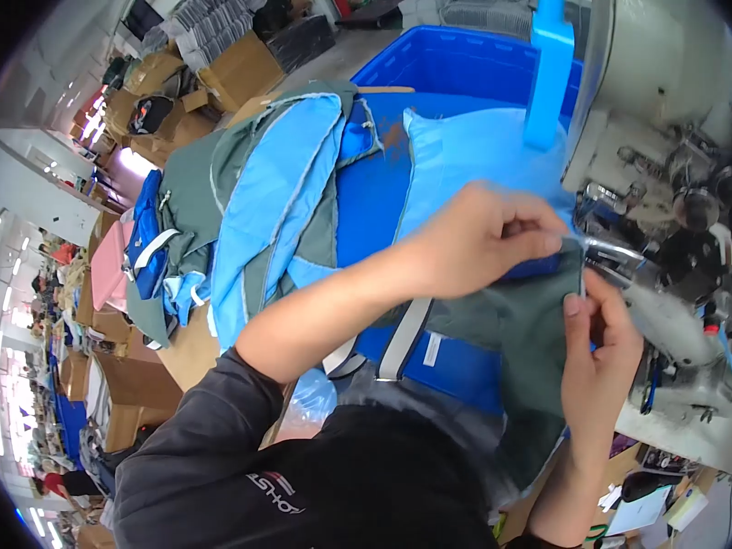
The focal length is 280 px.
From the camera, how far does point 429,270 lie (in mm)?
175

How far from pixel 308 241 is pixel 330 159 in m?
0.158

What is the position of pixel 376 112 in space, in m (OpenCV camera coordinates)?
(0.019, -0.370, 0.568)

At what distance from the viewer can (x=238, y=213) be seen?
1.528 feet

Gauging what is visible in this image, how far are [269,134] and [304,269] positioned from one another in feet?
0.909

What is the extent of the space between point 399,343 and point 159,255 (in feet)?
1.635

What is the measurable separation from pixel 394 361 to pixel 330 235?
245 millimetres

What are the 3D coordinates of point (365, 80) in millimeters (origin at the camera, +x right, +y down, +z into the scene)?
(-14, -748, 897)

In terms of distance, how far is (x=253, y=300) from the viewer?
0.467 m

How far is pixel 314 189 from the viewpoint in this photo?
0.485 metres

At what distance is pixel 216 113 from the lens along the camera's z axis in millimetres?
2003

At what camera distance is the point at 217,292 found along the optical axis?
48.1 centimetres

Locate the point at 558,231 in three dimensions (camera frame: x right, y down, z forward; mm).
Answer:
(139, -33, 168)

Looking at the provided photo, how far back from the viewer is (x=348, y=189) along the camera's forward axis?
52.1 centimetres

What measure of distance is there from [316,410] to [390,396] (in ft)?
2.092

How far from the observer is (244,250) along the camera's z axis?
0.463 meters

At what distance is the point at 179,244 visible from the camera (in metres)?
0.456
